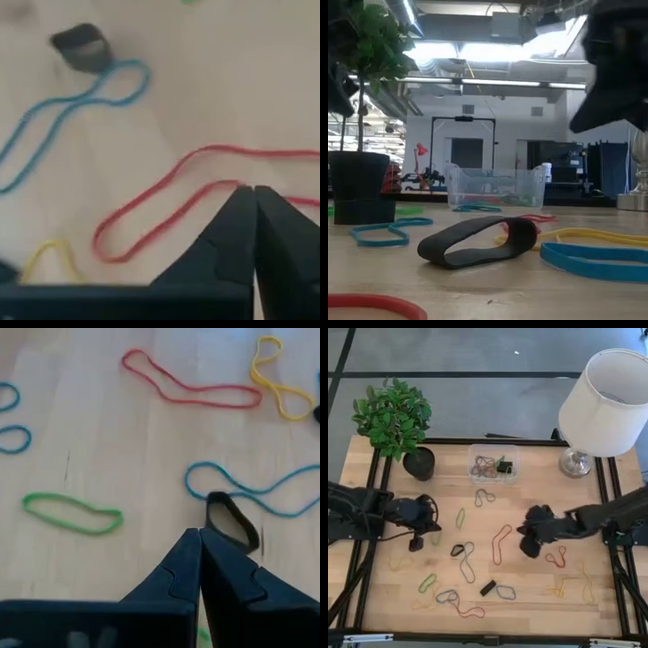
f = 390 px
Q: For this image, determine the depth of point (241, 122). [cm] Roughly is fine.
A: 24 centimetres
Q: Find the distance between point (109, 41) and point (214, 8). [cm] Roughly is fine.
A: 9 centimetres
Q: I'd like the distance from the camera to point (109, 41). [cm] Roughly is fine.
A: 31 centimetres
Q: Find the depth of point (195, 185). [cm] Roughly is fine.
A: 23 centimetres
